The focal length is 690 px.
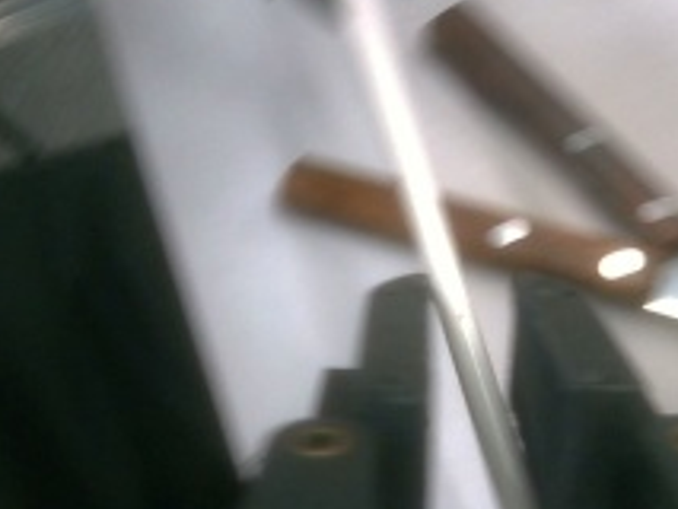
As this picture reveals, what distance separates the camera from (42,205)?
0.313 metres

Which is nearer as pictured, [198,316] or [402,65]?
[198,316]

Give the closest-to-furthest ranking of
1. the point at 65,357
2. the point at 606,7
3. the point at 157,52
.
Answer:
the point at 606,7 → the point at 157,52 → the point at 65,357

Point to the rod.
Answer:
(437, 249)

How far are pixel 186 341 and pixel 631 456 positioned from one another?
0.670 ft

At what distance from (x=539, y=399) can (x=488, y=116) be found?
0.420 feet

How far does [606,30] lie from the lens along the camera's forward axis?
7.92 inches

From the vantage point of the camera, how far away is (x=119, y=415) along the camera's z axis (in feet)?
0.799

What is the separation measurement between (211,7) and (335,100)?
60mm

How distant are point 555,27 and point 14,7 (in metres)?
1.251

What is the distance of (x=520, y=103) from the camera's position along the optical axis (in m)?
0.184

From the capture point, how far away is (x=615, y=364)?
0.244 feet

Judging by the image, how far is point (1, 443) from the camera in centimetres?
23.5

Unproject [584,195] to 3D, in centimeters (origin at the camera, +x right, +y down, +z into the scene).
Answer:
(6.4, -1.5, 17.6)

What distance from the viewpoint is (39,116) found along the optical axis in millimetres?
1124

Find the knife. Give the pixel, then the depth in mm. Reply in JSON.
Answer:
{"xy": [501, 237], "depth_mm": 164}

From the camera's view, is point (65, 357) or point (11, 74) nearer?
point (65, 357)

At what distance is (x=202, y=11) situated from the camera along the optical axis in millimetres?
234

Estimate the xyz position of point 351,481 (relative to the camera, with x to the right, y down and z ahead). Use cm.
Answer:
(0.1, 2.1, 6.3)
